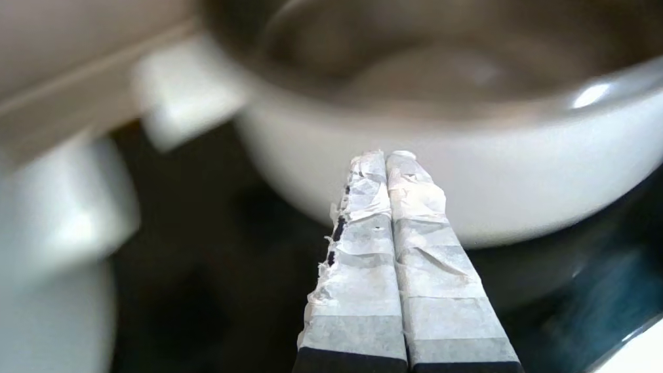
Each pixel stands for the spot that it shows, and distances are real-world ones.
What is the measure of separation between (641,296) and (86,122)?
471 mm

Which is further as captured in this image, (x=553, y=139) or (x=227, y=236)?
(x=227, y=236)

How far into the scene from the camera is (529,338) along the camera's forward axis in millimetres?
224

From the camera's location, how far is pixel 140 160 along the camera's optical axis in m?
0.37

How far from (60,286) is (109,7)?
0.993 feet

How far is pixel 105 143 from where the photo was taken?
0.40 meters

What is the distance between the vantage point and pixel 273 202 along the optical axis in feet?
1.01

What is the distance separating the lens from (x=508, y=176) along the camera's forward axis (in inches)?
8.31

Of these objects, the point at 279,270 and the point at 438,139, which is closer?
the point at 438,139

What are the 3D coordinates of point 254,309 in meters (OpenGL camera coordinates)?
(-0.046, -0.074, -0.257)

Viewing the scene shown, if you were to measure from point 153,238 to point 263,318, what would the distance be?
11.1 cm

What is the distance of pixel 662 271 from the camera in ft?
0.78

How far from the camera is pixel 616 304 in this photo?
0.755ft

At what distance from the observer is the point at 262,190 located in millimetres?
316

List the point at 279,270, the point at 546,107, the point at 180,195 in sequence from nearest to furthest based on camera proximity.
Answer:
the point at 546,107, the point at 279,270, the point at 180,195

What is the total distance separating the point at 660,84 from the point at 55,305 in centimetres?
30.1

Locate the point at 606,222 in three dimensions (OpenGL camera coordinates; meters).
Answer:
(0.174, -0.023, -0.259)

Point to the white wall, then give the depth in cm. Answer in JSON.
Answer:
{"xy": [52, 16], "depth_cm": 39.8}
